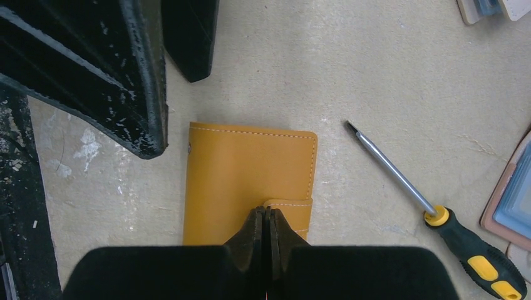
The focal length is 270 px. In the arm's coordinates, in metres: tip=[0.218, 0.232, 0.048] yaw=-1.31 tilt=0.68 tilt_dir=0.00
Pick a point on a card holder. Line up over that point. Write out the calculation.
Card holder: pixel (251, 169)
Where the gripper would land: (264, 196)
Error right in the image: about -0.007 m
Error up in the image: about 0.016 m
Image right, in the arm's axes = (cos(yaw), sin(yaw)) = (cos(-1.31), sin(-1.31)) = (0.258, -0.966)
Image up, in the arm's axes = (-sin(yaw), cos(yaw)) = (0.966, 0.258)
Move = error right * image right + error up * image up = -0.007 * (0.258, -0.966) + 0.016 * (0.966, 0.258) = (0.014, 0.011) m
New position = tip + move = (0.218, 0.232) + (0.014, 0.011) = (0.232, 0.243) m
Length of the move = sqrt(0.014^2 + 0.011^2) = 0.018 m
Lined up to begin with (within 0.02 m)? 0.018 < 0.02, so yes
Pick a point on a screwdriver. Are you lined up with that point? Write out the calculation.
Screwdriver: pixel (491, 270)
Where the gripper would land: (264, 196)
Error right in the image: about 0.171 m
Error up in the image: about -0.069 m
Image right, in the arm's axes = (cos(yaw), sin(yaw)) = (cos(-1.31), sin(-1.31)) = (0.258, -0.966)
Image up, in the arm's axes = (-sin(yaw), cos(yaw)) = (0.966, 0.258)
Move = error right * image right + error up * image up = 0.171 * (0.258, -0.966) + (-0.069) * (0.966, 0.258) = (-0.023, -0.183) m
New position = tip + move = (0.218, 0.232) + (-0.023, -0.183) = (0.195, 0.049) m
Length of the move = sqrt((-0.023)^2 + (-0.183)^2) = 0.184 m
Lined up (within 0.02 m)? 0.184 >= 0.02, so no
